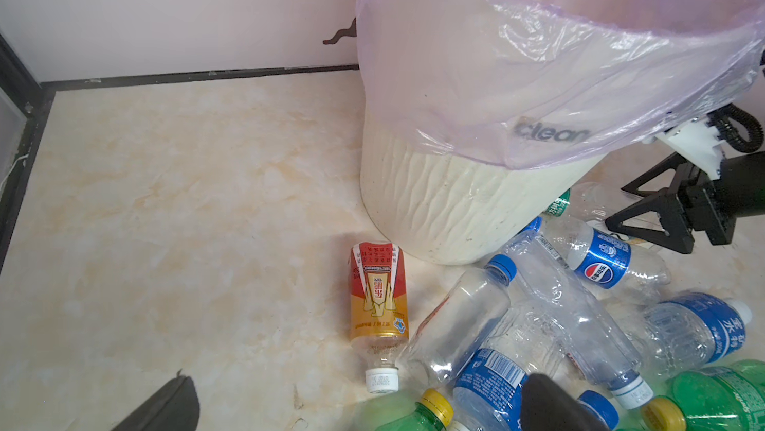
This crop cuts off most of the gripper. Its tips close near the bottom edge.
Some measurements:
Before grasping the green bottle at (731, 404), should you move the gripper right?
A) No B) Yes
B)
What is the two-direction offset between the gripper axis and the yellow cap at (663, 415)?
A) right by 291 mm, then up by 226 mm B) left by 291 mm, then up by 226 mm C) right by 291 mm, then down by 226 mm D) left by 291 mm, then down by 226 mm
C)
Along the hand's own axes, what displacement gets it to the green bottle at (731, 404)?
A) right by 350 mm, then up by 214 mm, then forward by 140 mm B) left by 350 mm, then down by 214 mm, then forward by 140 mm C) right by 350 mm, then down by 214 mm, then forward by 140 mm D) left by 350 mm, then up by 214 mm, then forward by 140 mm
C)
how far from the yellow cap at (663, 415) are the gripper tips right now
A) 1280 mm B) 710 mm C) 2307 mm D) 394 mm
D)
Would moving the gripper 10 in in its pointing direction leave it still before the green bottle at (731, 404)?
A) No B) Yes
A)
